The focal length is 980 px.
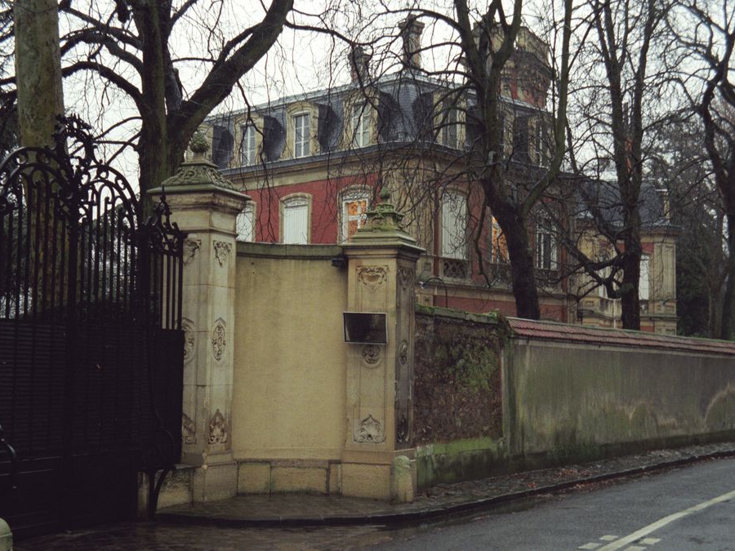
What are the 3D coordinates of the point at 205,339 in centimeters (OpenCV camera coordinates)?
(-186, 74, 1129)

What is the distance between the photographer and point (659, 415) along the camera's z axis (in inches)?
785

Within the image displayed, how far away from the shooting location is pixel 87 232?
9801mm

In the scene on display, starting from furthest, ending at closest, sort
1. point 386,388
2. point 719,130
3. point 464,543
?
point 719,130
point 386,388
point 464,543

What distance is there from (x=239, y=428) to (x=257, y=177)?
690 centimetres

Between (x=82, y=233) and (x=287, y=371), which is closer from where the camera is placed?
(x=82, y=233)

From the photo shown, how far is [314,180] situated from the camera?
37.5 meters

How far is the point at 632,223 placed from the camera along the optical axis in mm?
22985

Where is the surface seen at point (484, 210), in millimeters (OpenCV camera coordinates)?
(2400, -1338, 20181)

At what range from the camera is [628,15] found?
2137cm

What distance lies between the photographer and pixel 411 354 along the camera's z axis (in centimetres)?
1244

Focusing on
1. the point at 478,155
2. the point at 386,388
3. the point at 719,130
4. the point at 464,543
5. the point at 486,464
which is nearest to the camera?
the point at 464,543

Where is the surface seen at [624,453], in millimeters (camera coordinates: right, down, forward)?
(4775, 3310, 18345)

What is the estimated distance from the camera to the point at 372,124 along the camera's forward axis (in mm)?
28269

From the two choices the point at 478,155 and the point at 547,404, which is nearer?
the point at 547,404

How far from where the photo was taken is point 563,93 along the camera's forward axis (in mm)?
18945

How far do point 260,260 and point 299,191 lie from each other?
85.4ft

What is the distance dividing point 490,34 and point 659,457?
8513 mm

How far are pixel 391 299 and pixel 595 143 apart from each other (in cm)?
1079

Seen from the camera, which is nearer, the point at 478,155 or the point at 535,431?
the point at 535,431

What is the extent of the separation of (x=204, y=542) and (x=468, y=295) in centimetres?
2717

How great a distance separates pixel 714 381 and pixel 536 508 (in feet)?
40.7

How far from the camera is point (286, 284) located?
12.3 m
